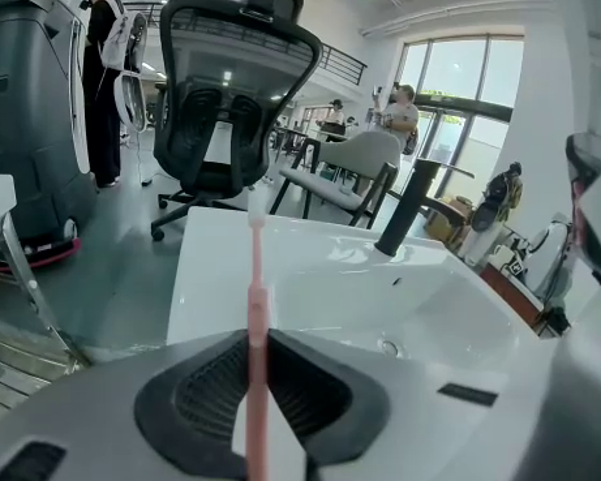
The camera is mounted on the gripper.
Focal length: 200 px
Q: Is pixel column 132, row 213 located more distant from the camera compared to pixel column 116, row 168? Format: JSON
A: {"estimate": false}
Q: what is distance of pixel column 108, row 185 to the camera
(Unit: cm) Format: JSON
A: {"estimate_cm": 101.2}
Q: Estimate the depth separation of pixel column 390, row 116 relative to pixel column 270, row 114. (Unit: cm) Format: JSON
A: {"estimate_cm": 127.2}
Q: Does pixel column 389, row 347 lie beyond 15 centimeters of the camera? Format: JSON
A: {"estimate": true}
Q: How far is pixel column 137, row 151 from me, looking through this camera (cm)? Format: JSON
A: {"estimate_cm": 183.4}
